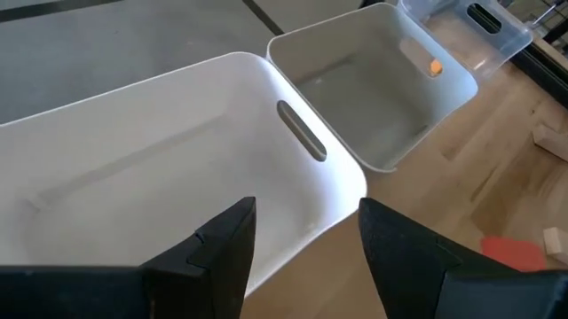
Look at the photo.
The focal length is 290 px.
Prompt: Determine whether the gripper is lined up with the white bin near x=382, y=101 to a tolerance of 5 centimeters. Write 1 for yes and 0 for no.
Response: 0

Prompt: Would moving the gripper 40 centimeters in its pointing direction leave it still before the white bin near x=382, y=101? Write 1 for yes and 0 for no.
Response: 0

